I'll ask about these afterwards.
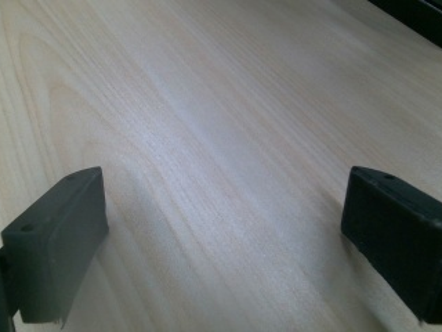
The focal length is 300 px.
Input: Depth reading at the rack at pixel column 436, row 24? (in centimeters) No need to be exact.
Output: I'd estimate 15 centimeters.
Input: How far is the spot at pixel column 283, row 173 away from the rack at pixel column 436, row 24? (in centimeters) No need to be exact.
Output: Around 11 centimeters.
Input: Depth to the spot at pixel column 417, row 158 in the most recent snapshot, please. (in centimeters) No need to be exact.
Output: 12 centimeters or so.
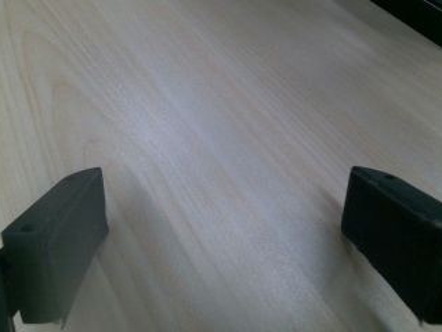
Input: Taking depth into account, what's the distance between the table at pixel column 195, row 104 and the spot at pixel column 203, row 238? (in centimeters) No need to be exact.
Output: That's roughly 6 centimeters.
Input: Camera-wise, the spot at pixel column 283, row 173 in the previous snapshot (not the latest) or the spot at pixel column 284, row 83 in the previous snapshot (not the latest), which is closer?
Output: The spot at pixel column 283, row 173 in the previous snapshot (not the latest) is nearer.
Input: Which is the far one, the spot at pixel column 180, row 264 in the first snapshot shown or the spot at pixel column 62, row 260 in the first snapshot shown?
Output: That's the spot at pixel column 180, row 264 in the first snapshot shown.
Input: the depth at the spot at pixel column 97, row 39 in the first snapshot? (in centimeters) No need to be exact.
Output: Looks like 14 centimeters.
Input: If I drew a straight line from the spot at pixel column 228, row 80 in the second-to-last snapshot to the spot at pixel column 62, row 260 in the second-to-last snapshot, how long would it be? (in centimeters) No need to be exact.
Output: I get 10 centimeters.
